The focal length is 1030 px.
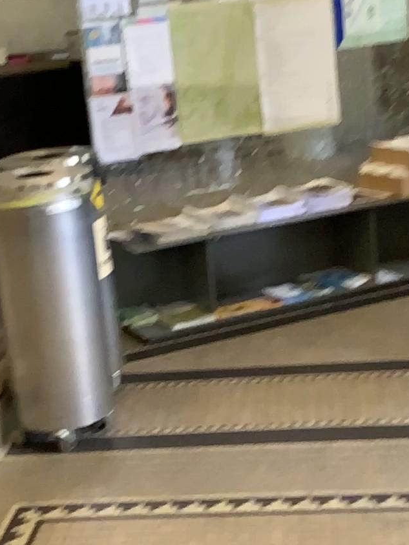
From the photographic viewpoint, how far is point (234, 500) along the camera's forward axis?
2.98m

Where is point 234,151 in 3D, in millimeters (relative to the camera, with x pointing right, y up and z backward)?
(145, 583, -4931)

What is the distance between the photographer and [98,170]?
15.0 feet

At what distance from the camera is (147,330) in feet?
14.5

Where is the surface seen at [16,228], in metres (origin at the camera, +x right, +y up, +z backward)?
(-0.59, 0.14, -3.20)

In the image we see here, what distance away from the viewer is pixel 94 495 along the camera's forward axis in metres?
3.07

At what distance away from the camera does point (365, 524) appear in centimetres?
278

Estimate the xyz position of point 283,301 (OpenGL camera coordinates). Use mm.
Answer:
(353, -131, -4650)

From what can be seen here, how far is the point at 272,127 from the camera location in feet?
15.9

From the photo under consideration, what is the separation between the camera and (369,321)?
4.38 meters

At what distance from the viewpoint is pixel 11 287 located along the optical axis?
329 centimetres

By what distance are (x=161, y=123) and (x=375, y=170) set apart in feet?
3.45

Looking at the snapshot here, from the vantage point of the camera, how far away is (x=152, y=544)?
278 centimetres
